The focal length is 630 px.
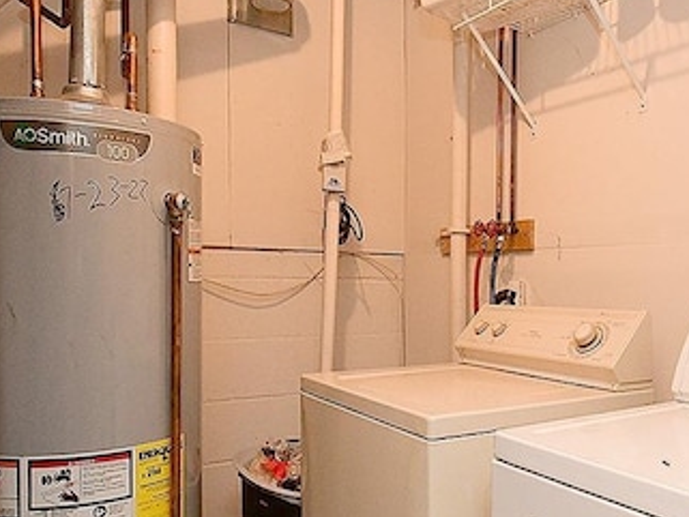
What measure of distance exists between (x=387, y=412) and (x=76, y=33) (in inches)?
45.5

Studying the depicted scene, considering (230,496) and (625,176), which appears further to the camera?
(230,496)

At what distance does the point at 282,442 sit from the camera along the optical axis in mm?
2123

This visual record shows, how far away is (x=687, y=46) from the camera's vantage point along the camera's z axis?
1.43 m

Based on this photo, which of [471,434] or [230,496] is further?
[230,496]

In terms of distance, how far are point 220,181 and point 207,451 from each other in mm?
944

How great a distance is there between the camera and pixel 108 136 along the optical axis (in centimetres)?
142

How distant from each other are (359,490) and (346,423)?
0.14m

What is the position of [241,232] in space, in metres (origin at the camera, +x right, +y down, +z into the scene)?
(-0.35, -0.09, 2.35)

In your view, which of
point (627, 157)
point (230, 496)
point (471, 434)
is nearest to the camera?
point (471, 434)

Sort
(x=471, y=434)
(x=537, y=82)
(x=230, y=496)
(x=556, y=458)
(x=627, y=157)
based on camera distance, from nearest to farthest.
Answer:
(x=556, y=458)
(x=471, y=434)
(x=627, y=157)
(x=537, y=82)
(x=230, y=496)

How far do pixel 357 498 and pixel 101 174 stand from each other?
0.86 m

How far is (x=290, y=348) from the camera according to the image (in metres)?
2.40

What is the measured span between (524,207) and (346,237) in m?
0.74

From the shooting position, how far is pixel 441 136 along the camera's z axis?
237cm

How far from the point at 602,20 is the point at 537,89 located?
1.38 feet

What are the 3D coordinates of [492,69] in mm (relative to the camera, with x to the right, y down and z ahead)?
(511, -639, 2093)

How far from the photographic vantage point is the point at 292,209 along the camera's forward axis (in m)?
2.43

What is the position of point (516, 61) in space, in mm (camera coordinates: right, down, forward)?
(570, -645, 2008)

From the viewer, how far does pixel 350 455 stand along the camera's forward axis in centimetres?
134

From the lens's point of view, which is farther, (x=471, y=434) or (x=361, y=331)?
(x=361, y=331)

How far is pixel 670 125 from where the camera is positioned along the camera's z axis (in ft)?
4.81

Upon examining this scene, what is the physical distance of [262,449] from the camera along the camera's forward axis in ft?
6.95
